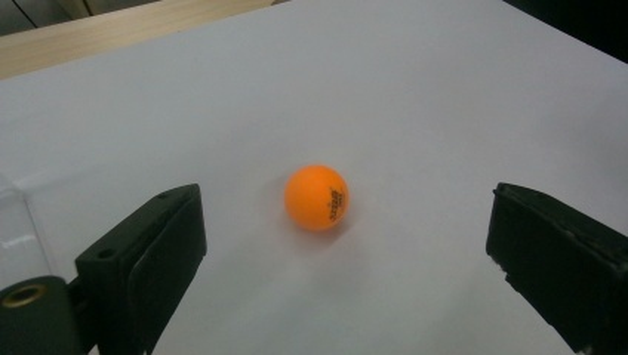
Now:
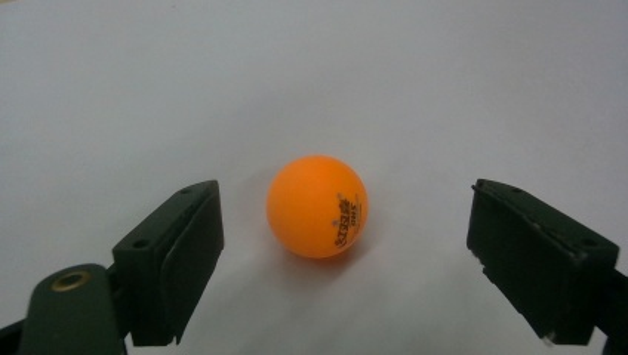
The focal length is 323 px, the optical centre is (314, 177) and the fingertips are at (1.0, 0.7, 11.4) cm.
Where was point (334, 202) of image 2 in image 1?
[328, 192]
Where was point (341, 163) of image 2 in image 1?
[329, 168]
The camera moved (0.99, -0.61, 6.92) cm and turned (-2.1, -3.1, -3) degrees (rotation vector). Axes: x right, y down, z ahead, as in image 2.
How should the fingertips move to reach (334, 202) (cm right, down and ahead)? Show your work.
In image 1: (328, 192)
Lens distortion: small
With the camera's turn undone = (328, 192) rotated by (2.1, 3.1, 3) degrees = (345, 181)
Parallax in y = 181 - 202 = -21 px
Pixels from centre = 181 - 177 = 4 px
Depth = (focal length * move down - pixels from centre * move ahead) / parallax = (323 * (-0.61) - 4 * 6.92) / (-21) = (-197.03 - 27.68) / (-21) = -224.71 / (-21) = 10.7 cm
Right of the camera = (x - centre x) * depth / focal length = (334 - 314) * 10.7 / 323 = 0.7 cm
Down from the camera = (y - centre y) * depth / focal length = (202 - 177) * 10.7 / 323 = 0.8 cm
From the fingertips = (right, down, depth) - fingertips = (0.7, 0.8, 10.7) - (1.0, 0.7, 11.4) = (-0.3, 0.1, -0.7) cm
Between the fingers? yes
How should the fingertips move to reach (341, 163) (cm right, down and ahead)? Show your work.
In image 1: (329, 168)
Lens distortion: small
With the camera's turn undone = (329, 168) rotated by (2.1, 3.1, 3) degrees = (347, 157)
Parallax in x = 347 - 341 = 6 px, too small to triangulate
Depth ≈ 12.2 cm
Right of the camera = (x - centre x) * depth / focal length = (341 - 314) * 12.2 / 323 = 1.0 cm
Down from the camera = (y - centre y) * depth / focal length = (163 - 177) * 12.2 / 323 = -0.5 cm
From the fingertips = (right, down, depth) - fingertips = (1.0, -0.5, 12.2) - (1.0, 0.7, 11.4) = (0.0, -1.2, 0.8) cm
Between the fingers? maybe
